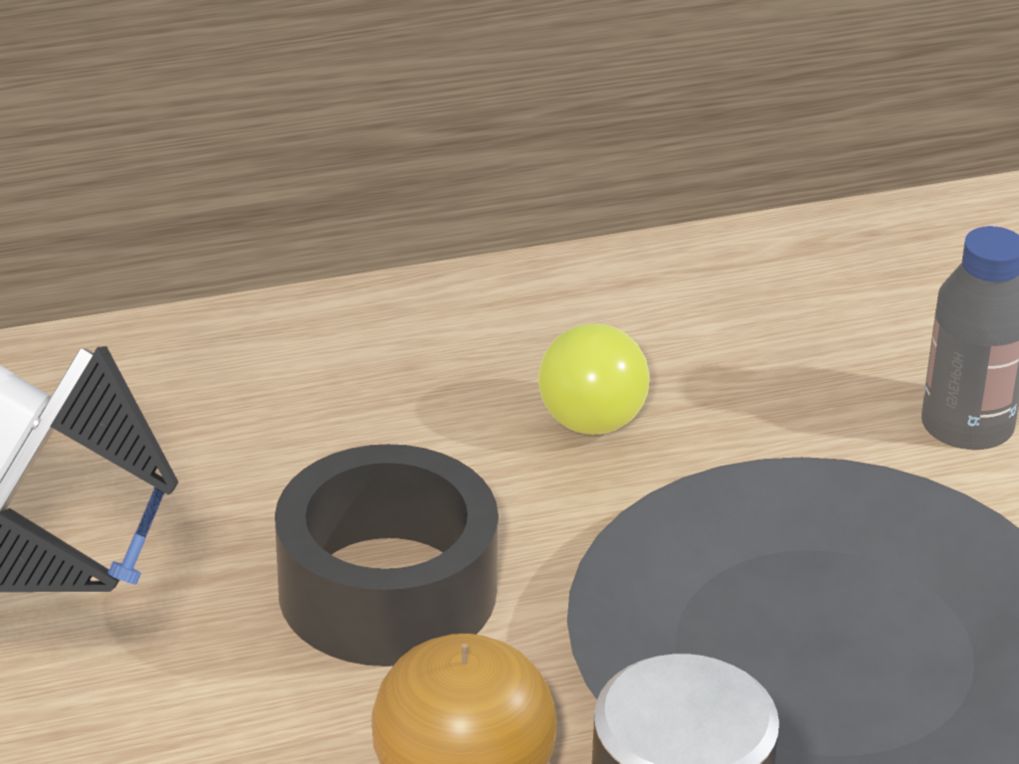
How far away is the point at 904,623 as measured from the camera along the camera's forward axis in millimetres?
1290

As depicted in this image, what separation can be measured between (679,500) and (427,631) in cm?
15.5

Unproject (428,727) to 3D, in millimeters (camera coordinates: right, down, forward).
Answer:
(-34, 146, 1149)

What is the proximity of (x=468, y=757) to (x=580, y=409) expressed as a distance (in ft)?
0.896

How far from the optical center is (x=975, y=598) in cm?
129.8

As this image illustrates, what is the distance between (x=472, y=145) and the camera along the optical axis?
281.6 centimetres

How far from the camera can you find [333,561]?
1.252m

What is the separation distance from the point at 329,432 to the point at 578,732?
0.247m

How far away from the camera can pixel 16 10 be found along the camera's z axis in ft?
9.901

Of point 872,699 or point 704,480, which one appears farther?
point 704,480

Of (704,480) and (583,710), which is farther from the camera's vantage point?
(704,480)

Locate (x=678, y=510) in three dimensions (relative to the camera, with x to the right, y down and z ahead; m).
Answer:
(0.082, 0.063, 1.332)

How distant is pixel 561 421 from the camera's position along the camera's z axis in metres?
1.387

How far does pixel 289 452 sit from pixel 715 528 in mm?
224

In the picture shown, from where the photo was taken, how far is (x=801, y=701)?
4.091ft

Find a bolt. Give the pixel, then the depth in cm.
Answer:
(137, 541), 104.3 cm

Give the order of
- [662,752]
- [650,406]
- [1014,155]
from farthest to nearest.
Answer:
[1014,155] → [650,406] → [662,752]

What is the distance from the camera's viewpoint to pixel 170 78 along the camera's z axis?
114.60 inches
